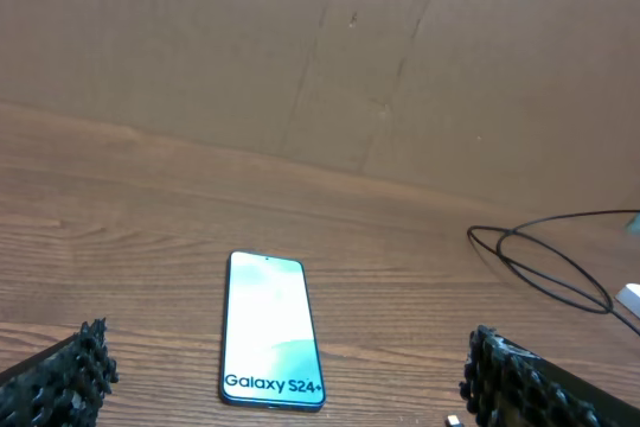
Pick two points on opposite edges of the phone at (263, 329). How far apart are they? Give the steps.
True size ≈ 7.4 cm
Edges: (224, 327), (314, 333)
Size in pixels = √((314 - 224)² + (333 - 327)²) = 90 px
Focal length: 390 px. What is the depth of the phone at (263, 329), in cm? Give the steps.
Depth = focal length · true size / size in pixels = 390 · 7.4 / 90 = 32.1 cm
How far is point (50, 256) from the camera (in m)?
0.321
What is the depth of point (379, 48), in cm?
57.8
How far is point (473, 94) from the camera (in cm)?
63.8
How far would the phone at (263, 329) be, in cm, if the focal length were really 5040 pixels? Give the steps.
Depth = focal length · true size / size in pixels = 5040 · 7.4 / 90 = 414.4 cm
